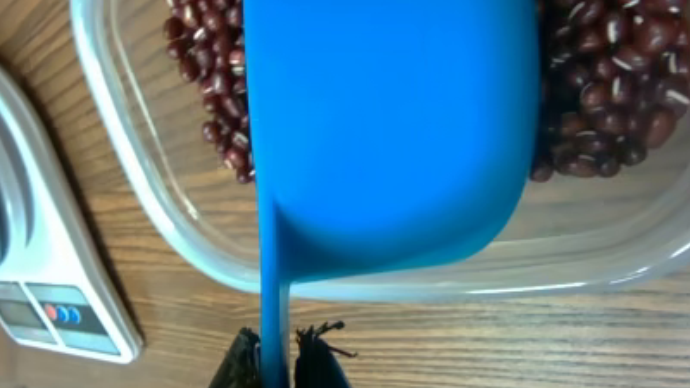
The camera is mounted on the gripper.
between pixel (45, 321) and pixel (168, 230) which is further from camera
Pixel (45, 321)

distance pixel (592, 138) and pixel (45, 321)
About 36.5 centimeters

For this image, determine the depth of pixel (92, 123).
About 28.5 centimeters

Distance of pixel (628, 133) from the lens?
About 12.5 centimeters

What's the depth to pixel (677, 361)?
About 19.1 centimeters

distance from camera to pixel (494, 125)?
About 10.2 centimeters

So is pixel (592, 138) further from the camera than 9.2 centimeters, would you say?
Yep

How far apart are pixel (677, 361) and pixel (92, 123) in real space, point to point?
About 27.3 centimeters

